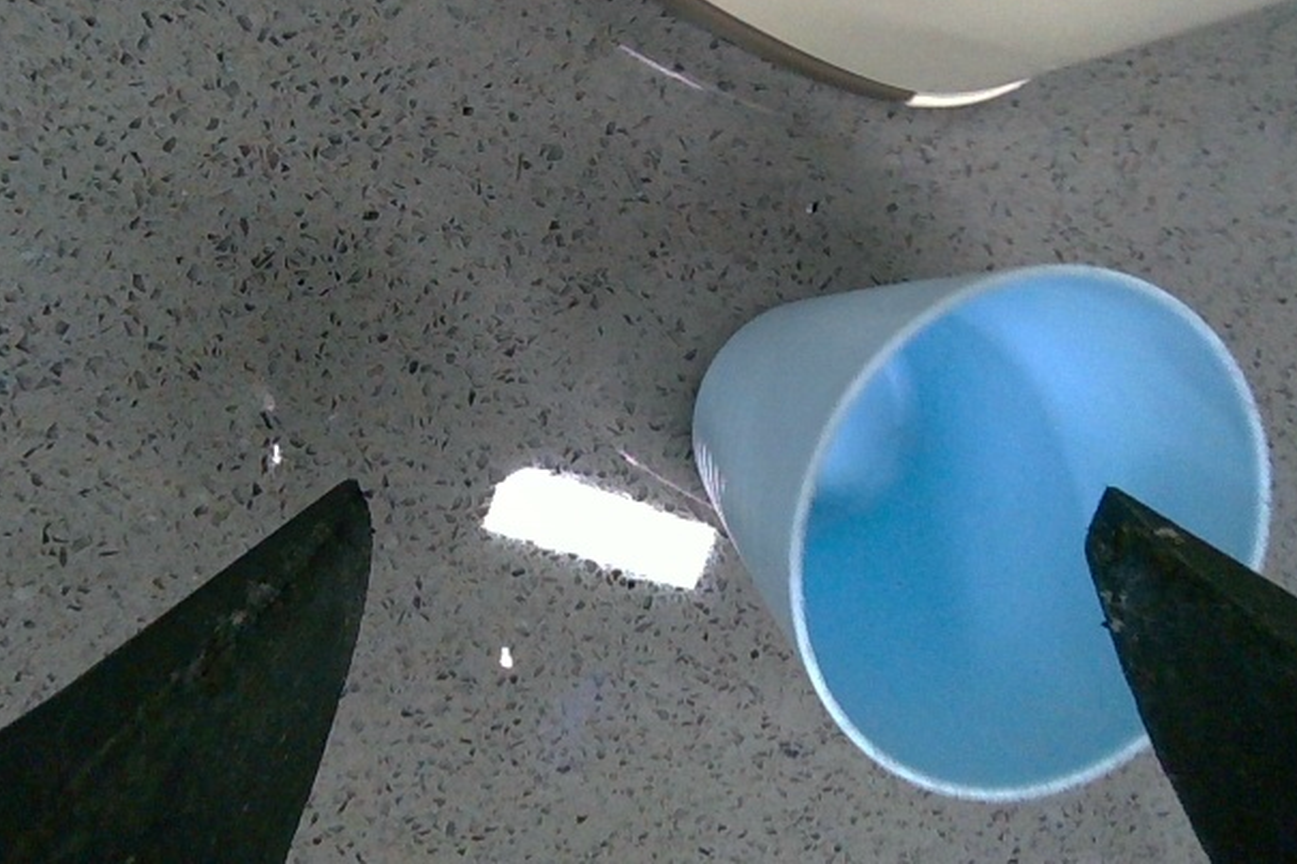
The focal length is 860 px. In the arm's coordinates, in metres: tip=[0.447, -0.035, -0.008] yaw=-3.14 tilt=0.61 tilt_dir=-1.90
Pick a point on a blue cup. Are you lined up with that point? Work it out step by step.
Blue cup: at (912, 447)
Spot straight below the gripper: (589, 463)
Offset right in the image: about 0.072 m
Offset up in the image: about 0.005 m
Image right, in the arm's axes = (cos(yaw), sin(yaw)) = (cos(-3.14), sin(-3.14)) = (-1.000, -0.002)
Image up, in the arm's axes = (-sin(yaw), cos(yaw)) = (0.002, -1.000)
Move = offset right * image right + offset up * image up = 0.072 * (-1.000, -0.002) + 0.005 * (0.002, -1.000) = (-0.072, -0.005) m
Target = tip + move = (0.447, -0.035) + (-0.072, -0.005) = (0.375, -0.040) m
Distance to move = sqrt((-0.072)^2 + (-0.005)^2) = 0.072 m
Lined up (within 0.02 m)? 0.072 >= 0.02, so no
